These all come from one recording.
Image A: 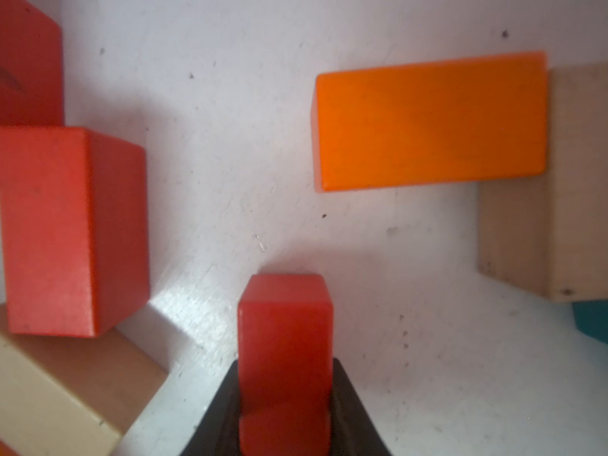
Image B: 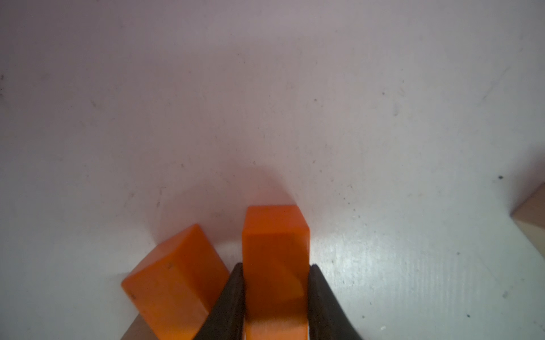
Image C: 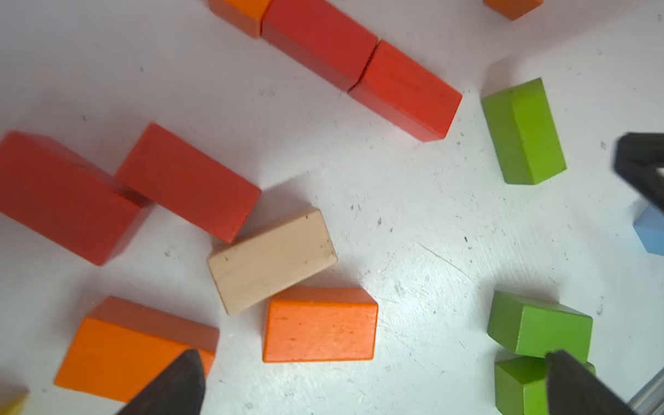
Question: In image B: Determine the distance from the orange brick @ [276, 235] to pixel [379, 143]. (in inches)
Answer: roughly 2.9 inches

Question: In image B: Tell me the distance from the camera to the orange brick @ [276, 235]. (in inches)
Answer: Roughly 3.3 inches.

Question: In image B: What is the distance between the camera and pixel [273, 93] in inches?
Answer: Pixel [273, 93] sits about 3.9 inches away.

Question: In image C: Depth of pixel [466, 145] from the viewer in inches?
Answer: The depth is 9.5 inches.

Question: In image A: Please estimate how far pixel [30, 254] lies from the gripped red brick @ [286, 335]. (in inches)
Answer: About 3.3 inches.

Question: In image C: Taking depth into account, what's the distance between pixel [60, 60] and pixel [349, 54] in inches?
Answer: Estimated: 5.7 inches.

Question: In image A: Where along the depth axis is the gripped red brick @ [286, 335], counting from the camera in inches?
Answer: 2.9 inches from the camera.

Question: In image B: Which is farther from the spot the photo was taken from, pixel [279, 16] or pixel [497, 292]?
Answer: Pixel [497, 292] is further.

